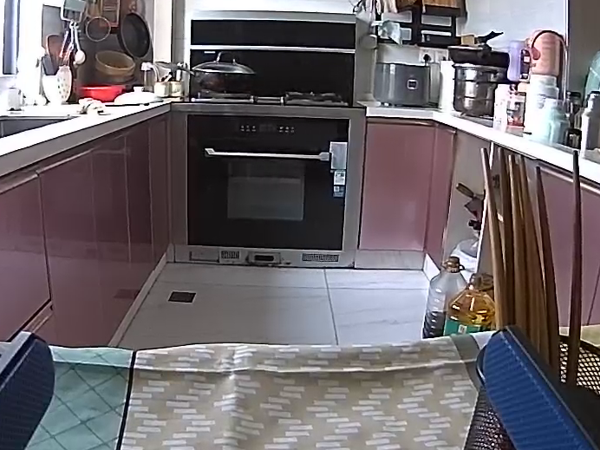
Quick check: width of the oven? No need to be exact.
0.8 meters
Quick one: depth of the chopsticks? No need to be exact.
0.3 meters
